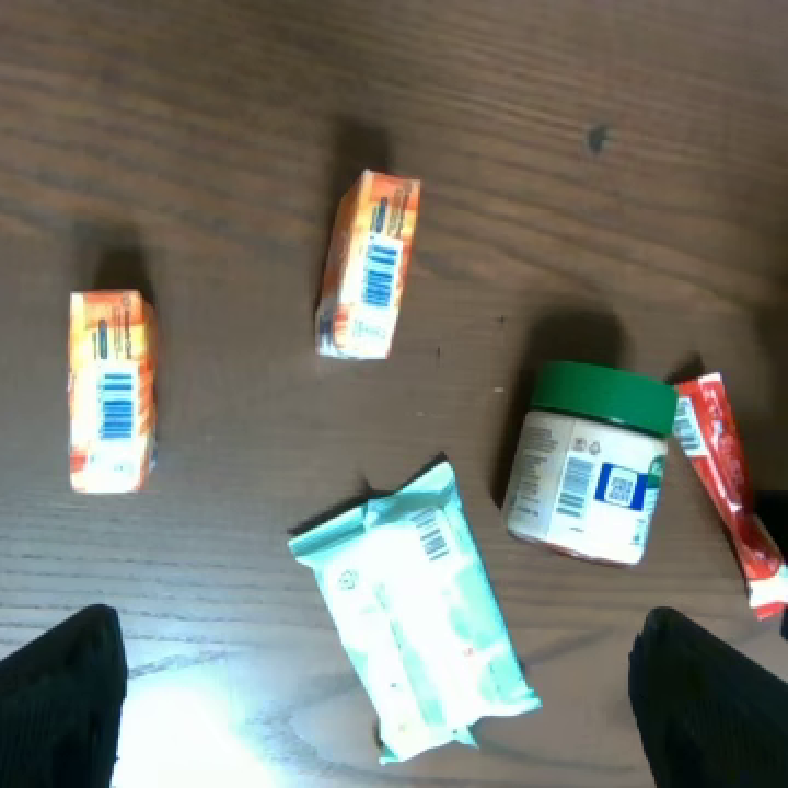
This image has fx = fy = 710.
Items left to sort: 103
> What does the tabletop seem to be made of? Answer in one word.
Wood
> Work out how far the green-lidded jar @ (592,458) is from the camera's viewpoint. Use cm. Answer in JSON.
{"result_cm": 30.7}
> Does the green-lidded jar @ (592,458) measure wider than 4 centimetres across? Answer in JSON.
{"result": true}
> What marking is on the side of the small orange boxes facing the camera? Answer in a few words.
A barcode with dark bars
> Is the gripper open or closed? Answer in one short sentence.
The gripper is open.
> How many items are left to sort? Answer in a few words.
103 items
